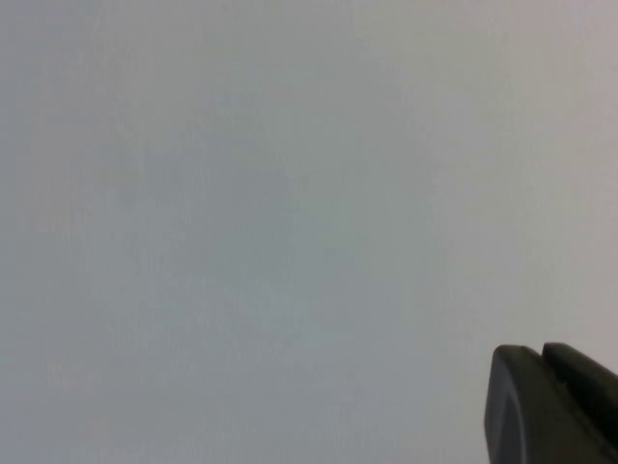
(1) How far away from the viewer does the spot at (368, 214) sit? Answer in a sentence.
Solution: Its depth is about 12.7 inches.
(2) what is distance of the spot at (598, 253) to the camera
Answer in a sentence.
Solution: The spot at (598, 253) sits about 12.9 inches away.
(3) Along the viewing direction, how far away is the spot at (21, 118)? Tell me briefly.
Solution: Maybe 12.4 inches.
